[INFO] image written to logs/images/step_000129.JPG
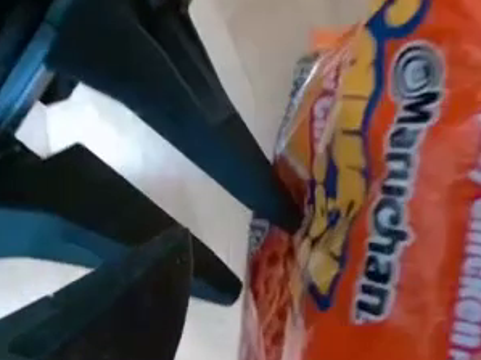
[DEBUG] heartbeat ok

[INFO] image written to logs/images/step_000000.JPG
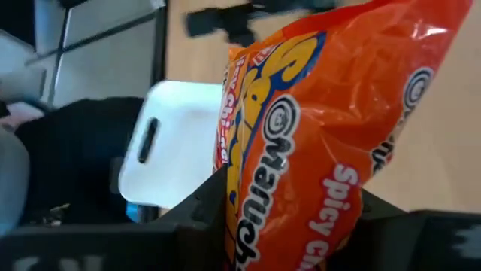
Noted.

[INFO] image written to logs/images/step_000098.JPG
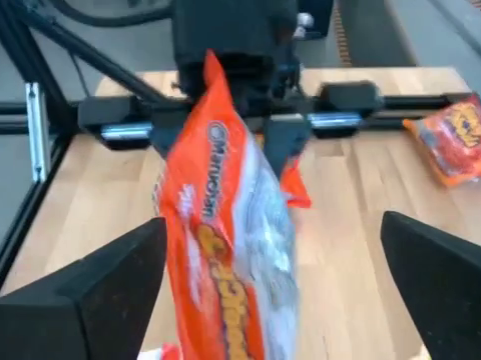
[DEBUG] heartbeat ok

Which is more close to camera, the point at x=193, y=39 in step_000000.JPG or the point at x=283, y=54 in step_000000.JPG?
point at x=283, y=54 in step_000000.JPG
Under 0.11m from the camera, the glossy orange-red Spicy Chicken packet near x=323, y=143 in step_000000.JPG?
Yes
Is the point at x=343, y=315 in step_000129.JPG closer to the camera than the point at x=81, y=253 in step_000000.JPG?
No
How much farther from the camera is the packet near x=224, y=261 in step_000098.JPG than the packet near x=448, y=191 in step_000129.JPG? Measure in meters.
0.037
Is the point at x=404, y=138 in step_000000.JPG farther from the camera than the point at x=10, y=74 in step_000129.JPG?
Yes
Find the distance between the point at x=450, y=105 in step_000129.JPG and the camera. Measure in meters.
0.082
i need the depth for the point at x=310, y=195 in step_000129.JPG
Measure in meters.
0.123
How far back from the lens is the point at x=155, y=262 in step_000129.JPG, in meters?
0.087
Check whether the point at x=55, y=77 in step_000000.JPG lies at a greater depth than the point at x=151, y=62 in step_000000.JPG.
Yes
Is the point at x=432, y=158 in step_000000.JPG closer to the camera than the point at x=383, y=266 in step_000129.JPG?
No
